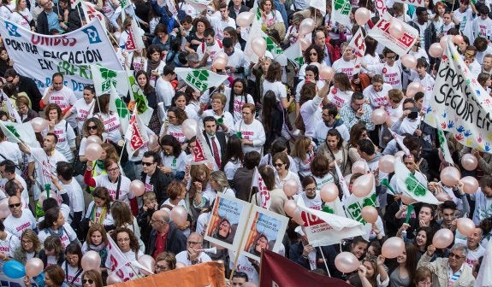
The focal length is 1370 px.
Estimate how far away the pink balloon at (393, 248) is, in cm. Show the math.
Endpoints: (381, 248), (404, 247)
Actual size ~ 23.5 cm
Size in pixels = sqrt((404 - 381)**2 + (248 - 247)**2) = 23 px
Depth = focal length * actual size / size in pixels = 1370 * 23.5 / 23 = 1399.8 cm
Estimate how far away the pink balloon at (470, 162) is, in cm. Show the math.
Endpoints: (469, 153), (469, 171)
Actual size ~ 21.1 cm
Size in pixels = 171 - 153 = 18 px
Depth = focal length * actual size / size in pixels = 1370 * 21.1 / 18 = 1605.9 cm
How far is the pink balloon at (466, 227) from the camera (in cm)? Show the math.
Endpoints: (465, 217), (465, 237)
Actual size ~ 20.4 cm
Size in pixels = 237 - 217 = 20 px
Depth = focal length * actual size / size in pixels = 1370 * 20.4 / 20 = 1397.4 cm
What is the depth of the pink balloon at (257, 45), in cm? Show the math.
Endpoints: (258, 36), (258, 57)
Actual size ~ 27.7 cm
Size in pixels = 57 - 36 = 21 px
Depth = focal length * actual size / size in pixels = 1370 * 27.7 / 21 = 1807.1 cm
